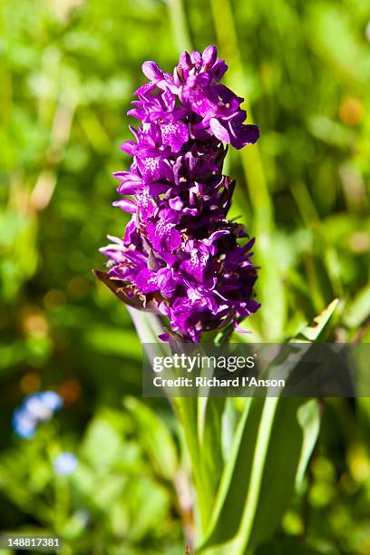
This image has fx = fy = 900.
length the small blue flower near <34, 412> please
1.8 cm
